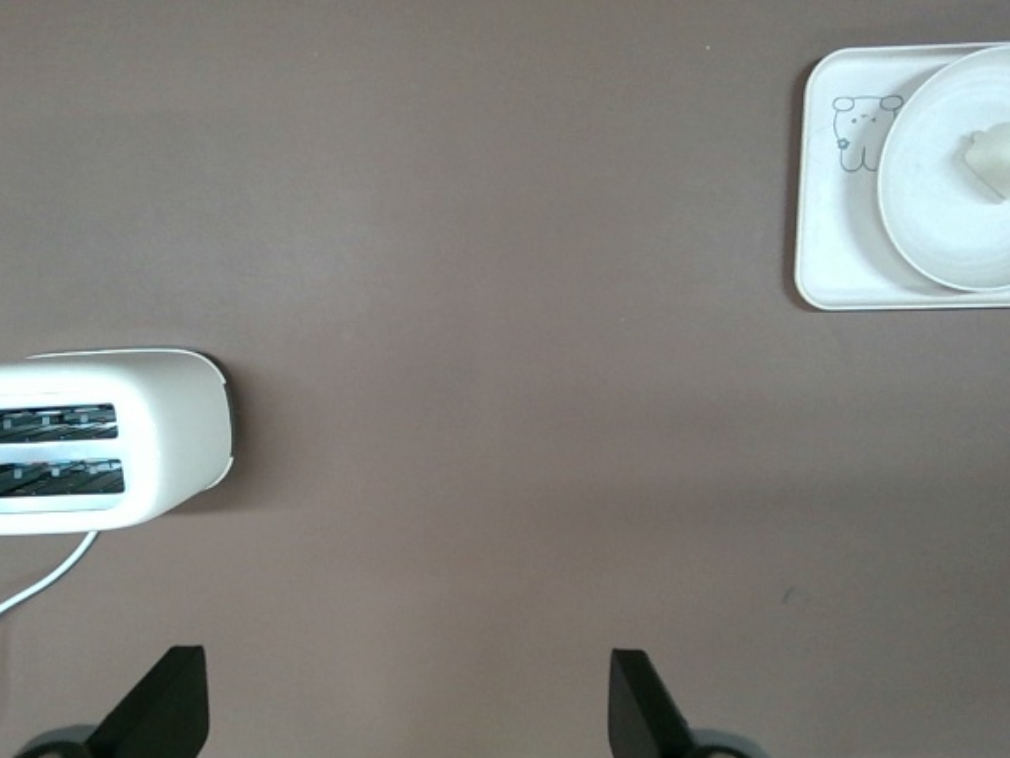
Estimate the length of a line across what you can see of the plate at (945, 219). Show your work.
True span ≈ 18.1 cm
Edge pixels: (943, 68), (943, 283)
Span in pixels = 283 − 68 = 215 px
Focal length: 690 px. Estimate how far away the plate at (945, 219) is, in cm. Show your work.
Distance = focal length × true span / span in pixels = 690 × 18.1 / 215 = 58.1 cm
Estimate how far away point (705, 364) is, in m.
0.636
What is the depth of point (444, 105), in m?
0.608
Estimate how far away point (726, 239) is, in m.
0.618
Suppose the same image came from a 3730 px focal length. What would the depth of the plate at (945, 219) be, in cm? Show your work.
Distance = focal length × true span / span in pixels = 3730 × 18.1 / 215 = 314.0 cm
